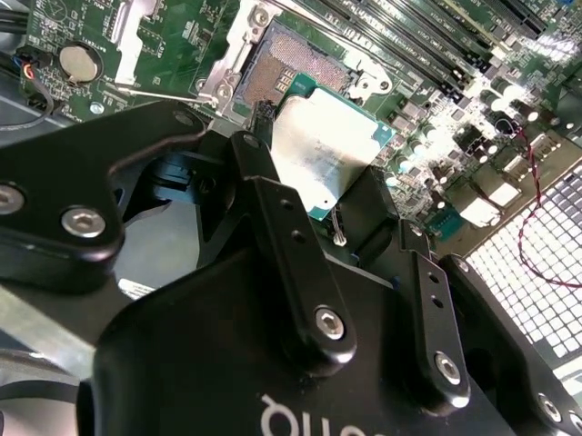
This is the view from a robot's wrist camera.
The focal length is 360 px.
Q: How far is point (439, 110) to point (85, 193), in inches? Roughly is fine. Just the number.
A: 9
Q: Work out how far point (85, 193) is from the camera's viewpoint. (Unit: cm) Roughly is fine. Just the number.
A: 7
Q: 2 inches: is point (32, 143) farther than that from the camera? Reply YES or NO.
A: YES
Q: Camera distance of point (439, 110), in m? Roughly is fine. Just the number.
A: 0.23
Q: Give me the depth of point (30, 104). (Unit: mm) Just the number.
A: 213
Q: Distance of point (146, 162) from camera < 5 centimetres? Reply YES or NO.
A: NO
